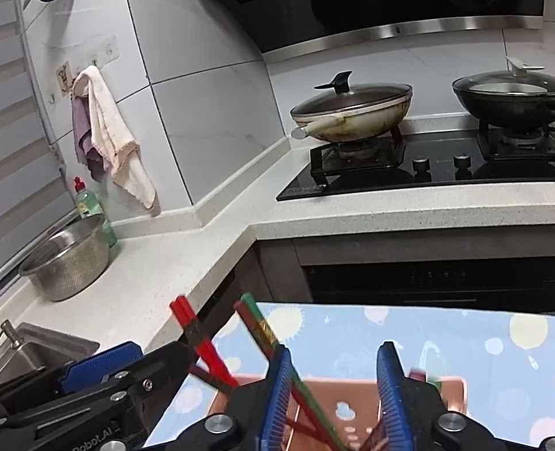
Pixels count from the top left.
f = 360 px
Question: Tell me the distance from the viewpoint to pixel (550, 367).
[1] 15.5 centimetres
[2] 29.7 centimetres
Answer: 2

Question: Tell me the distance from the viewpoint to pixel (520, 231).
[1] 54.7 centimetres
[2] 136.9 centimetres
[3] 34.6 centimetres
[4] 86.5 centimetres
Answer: 1

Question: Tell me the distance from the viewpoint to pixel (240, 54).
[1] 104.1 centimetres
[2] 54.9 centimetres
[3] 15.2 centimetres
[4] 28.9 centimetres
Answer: 1

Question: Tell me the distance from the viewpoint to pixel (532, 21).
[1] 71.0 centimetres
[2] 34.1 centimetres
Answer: 1

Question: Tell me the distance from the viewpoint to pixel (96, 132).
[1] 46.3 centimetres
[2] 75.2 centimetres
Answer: 2

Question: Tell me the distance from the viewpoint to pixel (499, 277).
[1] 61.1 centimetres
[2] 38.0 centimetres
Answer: 1

